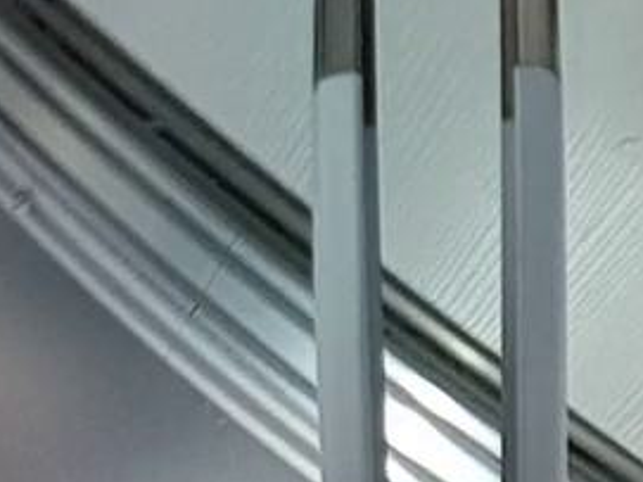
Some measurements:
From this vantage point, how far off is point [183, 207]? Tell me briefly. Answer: Somewhere near 41.2 centimeters.
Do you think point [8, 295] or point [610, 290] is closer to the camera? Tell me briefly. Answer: Point [610, 290] is nearer.
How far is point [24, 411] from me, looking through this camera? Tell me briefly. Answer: About 50.2 centimeters from the camera.
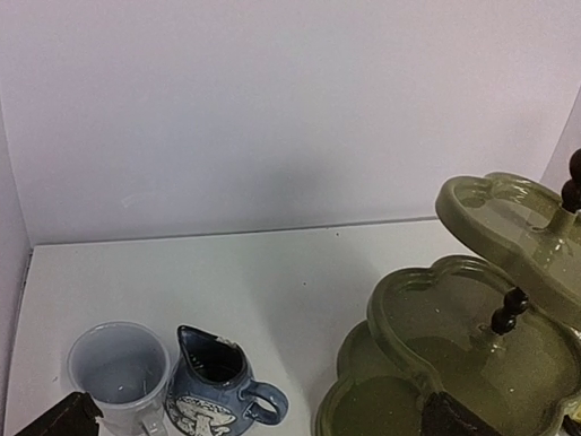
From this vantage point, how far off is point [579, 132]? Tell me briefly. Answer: Somewhere near 77.3 centimeters.
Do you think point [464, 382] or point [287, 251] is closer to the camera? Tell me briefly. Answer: Point [464, 382] is nearer.
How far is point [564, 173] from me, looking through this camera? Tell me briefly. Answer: About 82.7 centimeters from the camera.
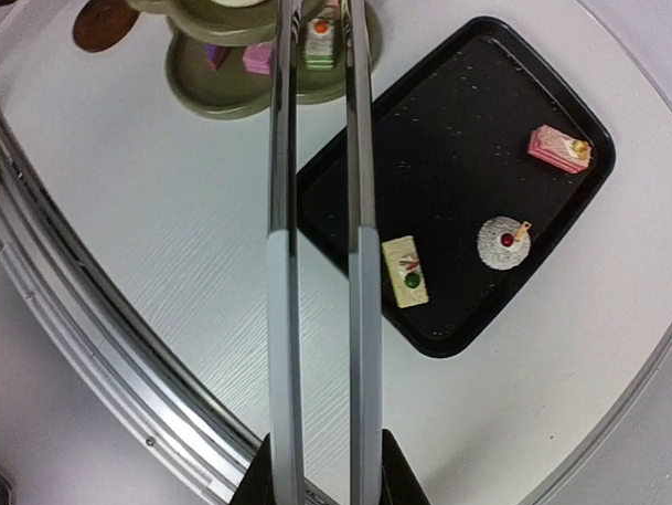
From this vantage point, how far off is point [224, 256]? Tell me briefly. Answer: Somewhere near 38.7 centimeters.
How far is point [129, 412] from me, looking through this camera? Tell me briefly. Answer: About 37.2 centimeters from the camera.
